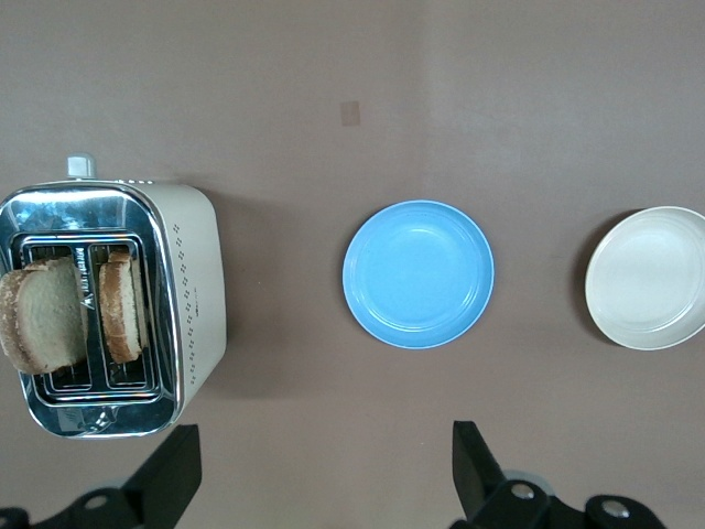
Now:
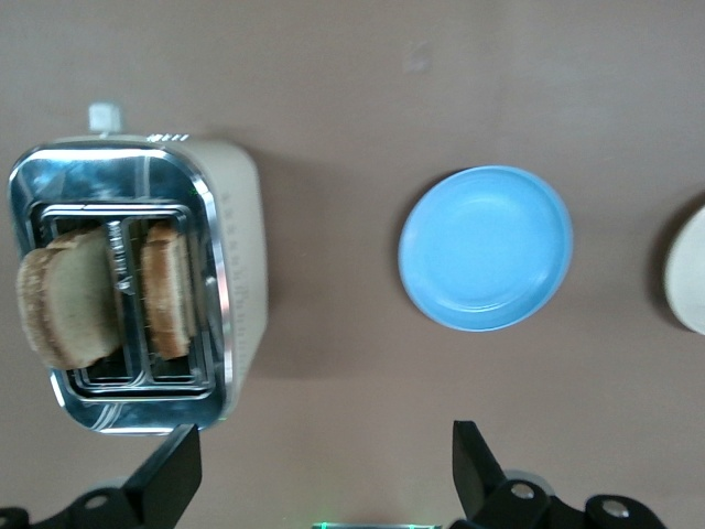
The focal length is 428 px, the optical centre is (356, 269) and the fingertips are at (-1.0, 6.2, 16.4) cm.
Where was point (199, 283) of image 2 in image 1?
[152, 301]
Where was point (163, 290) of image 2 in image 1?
[115, 300]
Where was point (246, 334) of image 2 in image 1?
[196, 347]
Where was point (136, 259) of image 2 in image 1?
[96, 278]
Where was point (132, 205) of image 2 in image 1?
[95, 234]
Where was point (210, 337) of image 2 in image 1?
[162, 348]
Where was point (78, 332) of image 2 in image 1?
[46, 341]
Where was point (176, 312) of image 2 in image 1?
[128, 322]
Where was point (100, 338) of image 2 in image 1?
[66, 349]
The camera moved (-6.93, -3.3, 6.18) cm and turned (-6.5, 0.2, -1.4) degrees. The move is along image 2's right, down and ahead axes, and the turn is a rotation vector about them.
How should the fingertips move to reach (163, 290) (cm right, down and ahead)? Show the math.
In image 1: (115, 300)
Lens distortion: small
Corrected for the turn = (115, 300) rotated by (6.5, -0.2, 1.4) degrees = (113, 245)
Disparity in x = 113 − 163 = -50 px
Pixels from centre = 113 − 356 = -243 px
Depth = (focal length × move right − pixels from centre × move ahead) ÷ disparity = (428 × (-6.93) − (-243) × 6.18) ÷ (-50) = (-2966.04 − (-1501.74)) ÷ (-50) = -1464.3 ÷ (-50) = 29.3 cm
Right of the camera = (x − centre x) × depth ÷ focal length = (163 − 356) × 29.3 ÷ 428 = -13.2 cm
Down from the camera = (y − centre y) × depth ÷ focal length = (290 − 269) × 29.3 ÷ 428 = 1.4 cm
Offset = (right, down, depth) − fingertips = (-13.2, 1.4, 29.3) − (-1.0, 6.2, 16.4) = (-12.2, -4.8, 12.9) cm
Would the fingertips close on that exact spot? no
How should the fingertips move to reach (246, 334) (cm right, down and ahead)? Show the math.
In image 1: (196, 347)
Lens distortion: small
Corrected for the turn = (196, 347) rotated by (6.5, -0.2, 1.4) degrees = (195, 294)
Disparity in x = 195 − 246 = -51 px
Pixels from centre = 195 − 356 = -161 px
Depth = (focal length × move right − pixels from centre × move ahead) ÷ disparity = (428 × (-6.93) − (-161) × 6.18) ÷ (-51) = (-2966.04 − (-994.98)) ÷ (-51) = -1971.06 ÷ (-51) = 38.6 cm
Right of the camera = (x − centre x) × depth ÷ focal length = (246 − 356) × 38.6 ÷ 428 = -9.9 cm
Down from the camera = (y − centre y) × depth ÷ focal length = (334 − 269) × 38.6 ÷ 428 = 5.9 cm
Offset = (right, down, depth) − fingertips = (-9.9, 5.9, 38.6) − (-1.0, 6.2, 16.4) = (-8.9, -0.3, 22.2) cm
Would the fingertips close on that exact spot? no
